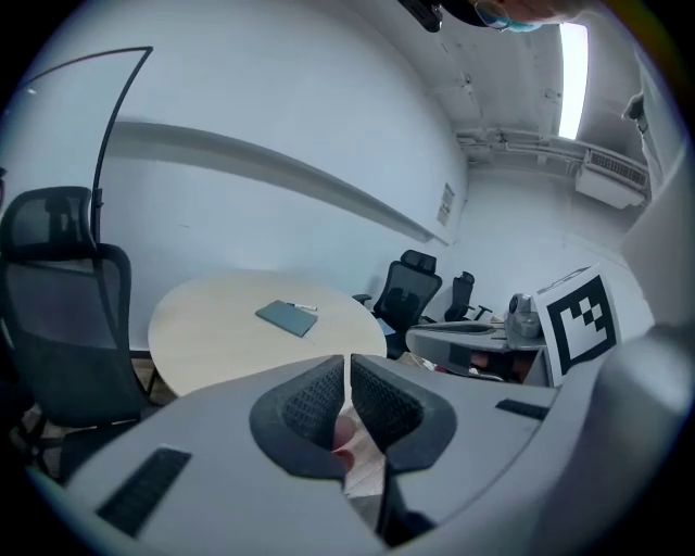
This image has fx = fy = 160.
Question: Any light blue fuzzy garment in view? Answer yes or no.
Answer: no

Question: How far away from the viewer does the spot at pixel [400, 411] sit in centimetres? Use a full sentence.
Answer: Along the camera's viewing axis, the spot at pixel [400, 411] is 6.2 cm out.

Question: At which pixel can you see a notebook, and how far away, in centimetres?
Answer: [288, 318], 63.5 cm

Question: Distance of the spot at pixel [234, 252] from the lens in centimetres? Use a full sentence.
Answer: By my estimate, the spot at pixel [234, 252] is 92.7 cm from the camera.

